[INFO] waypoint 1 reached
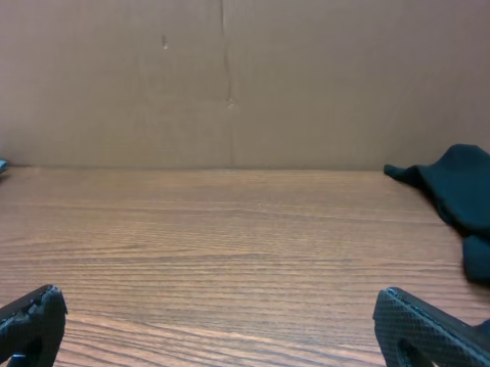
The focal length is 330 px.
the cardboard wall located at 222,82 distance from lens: 56.9 cm.
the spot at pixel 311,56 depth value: 53.5 cm.
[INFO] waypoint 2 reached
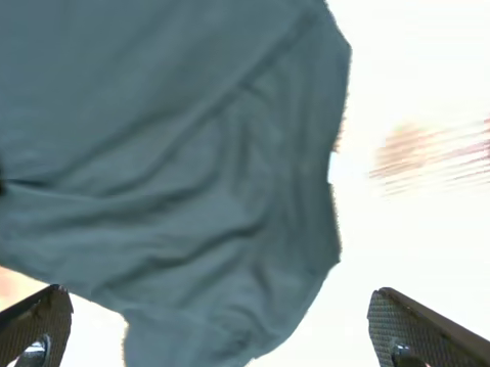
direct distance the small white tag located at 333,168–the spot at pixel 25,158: 36.6 cm.
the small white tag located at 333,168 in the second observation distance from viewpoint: 28.4 cm.
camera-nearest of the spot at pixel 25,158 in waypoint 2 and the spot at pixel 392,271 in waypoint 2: The spot at pixel 392,271 in waypoint 2.
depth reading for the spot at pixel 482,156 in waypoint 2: 25.0 cm.
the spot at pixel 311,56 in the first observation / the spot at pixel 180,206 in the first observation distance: 31.8 cm.
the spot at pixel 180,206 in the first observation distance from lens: 52.8 cm.
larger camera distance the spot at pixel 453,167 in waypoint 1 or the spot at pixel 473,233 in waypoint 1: The spot at pixel 453,167 in waypoint 1.
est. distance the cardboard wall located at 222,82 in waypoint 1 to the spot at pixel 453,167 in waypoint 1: 37.7 cm.
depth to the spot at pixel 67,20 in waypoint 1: 54.3 cm.
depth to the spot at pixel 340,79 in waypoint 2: 26.3 cm.
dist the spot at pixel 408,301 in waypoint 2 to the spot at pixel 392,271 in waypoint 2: 23.3 cm.
